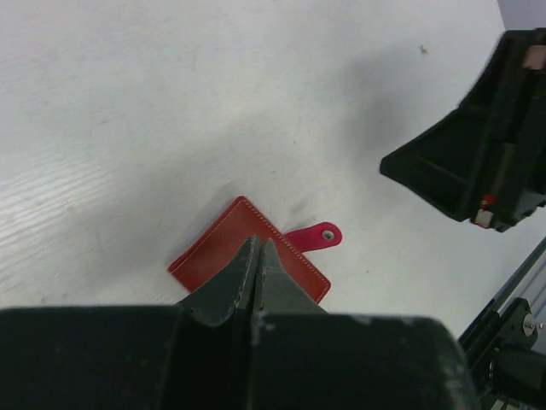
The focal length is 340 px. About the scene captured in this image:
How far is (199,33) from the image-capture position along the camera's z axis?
25.0 centimetres

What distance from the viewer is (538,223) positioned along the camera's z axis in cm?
48.7

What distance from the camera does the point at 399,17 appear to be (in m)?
0.354

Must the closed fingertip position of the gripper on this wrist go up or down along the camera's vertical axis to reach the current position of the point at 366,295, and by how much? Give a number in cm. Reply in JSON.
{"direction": "down", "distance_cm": 6.7}

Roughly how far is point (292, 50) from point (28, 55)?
0.630 feet

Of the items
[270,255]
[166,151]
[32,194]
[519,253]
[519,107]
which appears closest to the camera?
[270,255]

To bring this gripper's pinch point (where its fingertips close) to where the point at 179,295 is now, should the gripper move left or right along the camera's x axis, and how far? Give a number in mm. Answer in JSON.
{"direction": "left", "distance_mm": 61}

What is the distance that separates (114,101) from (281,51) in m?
0.143

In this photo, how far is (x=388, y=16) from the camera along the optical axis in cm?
34.6

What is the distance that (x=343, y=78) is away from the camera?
316mm

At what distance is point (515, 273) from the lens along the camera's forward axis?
458 mm

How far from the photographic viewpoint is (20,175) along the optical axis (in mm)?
196

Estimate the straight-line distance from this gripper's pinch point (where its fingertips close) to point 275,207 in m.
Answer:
0.130

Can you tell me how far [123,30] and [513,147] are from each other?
0.246 meters

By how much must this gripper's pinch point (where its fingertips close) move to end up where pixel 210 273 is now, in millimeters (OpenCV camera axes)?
(-38, 29, 87)

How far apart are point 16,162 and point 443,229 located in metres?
0.396

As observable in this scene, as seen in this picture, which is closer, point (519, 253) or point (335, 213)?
point (335, 213)

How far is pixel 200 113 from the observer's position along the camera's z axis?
9.81 inches

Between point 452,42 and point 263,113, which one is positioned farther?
point 452,42

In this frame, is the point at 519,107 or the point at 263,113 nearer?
the point at 519,107

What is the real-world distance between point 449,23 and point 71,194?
43.9 cm

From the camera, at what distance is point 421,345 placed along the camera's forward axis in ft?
0.104

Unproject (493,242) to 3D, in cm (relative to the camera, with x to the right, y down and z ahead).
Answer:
(28.7, 4.3, 42.9)

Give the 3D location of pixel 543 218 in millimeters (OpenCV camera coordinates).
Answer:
(405, 14, 493)

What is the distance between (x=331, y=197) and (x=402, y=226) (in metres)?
0.097

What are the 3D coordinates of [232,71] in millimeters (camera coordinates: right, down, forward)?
(-30, -108, 262)

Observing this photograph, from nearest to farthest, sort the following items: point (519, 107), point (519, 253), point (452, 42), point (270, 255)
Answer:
point (270, 255), point (519, 107), point (452, 42), point (519, 253)
